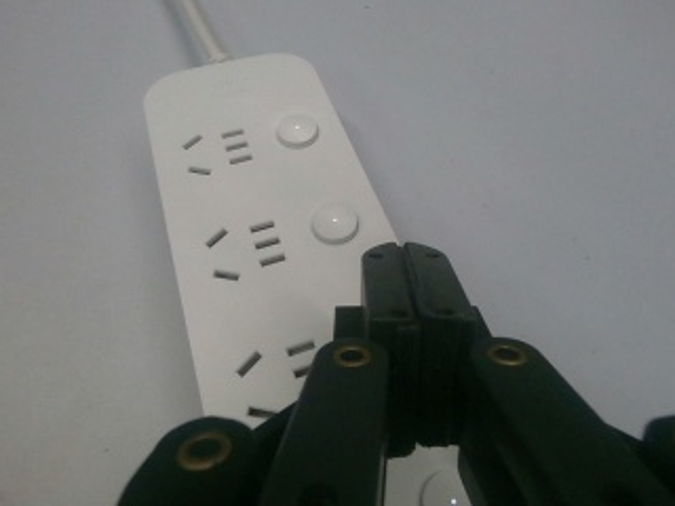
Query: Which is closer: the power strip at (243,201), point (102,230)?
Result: The power strip at (243,201) is closer to the camera.
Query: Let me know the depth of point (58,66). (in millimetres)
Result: Somewhere near 226 millimetres.
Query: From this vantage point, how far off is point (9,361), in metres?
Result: 0.153 metres or so.
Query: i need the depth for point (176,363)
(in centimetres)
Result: I'd say 15.4 centimetres.
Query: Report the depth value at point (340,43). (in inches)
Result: About 9.5 inches from the camera.
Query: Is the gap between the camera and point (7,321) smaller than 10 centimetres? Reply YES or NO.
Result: NO
